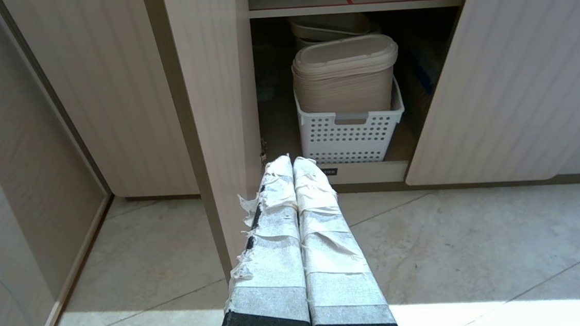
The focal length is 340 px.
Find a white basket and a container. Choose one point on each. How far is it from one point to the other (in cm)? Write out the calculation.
White basket: pixel (338, 143), depth ≈ 87.3 cm
Container: pixel (342, 67), depth ≈ 74.0 cm
Gap across the image ≈ 15.1 cm
Depth gap = 87.3 - 74.0 = 13.3 cm
Straight-line distance = √(gap across the image² + depth gap²) = √(15.1² + 13.3²) = 20.1 cm
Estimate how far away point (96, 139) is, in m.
0.815
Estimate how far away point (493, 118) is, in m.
0.763
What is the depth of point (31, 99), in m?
0.693
